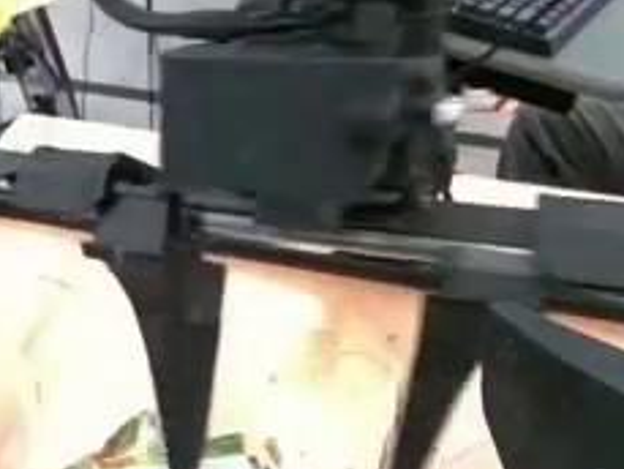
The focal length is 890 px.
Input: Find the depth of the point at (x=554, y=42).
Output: roughly 998mm
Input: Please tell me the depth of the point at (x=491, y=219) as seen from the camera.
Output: roughly 259mm
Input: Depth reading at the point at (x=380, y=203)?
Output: roughly 252mm
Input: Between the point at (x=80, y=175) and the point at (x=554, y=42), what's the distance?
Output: roughly 813mm
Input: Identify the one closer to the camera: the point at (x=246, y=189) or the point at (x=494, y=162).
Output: the point at (x=246, y=189)
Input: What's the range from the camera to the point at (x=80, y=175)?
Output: roughly 275mm
